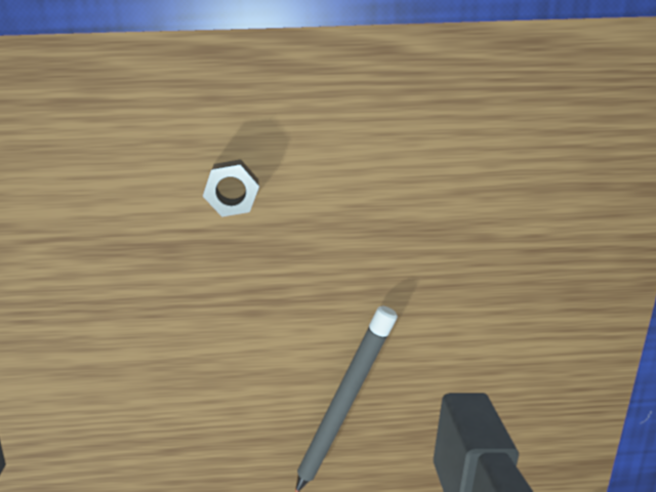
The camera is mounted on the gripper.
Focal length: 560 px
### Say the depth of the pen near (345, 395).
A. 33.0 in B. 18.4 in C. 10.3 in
C

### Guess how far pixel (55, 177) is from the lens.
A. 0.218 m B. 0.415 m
A

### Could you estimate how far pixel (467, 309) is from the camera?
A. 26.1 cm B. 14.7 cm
A

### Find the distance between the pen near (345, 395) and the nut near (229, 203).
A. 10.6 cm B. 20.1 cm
A

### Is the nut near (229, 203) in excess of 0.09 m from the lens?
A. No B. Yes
B

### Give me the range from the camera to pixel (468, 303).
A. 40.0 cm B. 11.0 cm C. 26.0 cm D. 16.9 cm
C

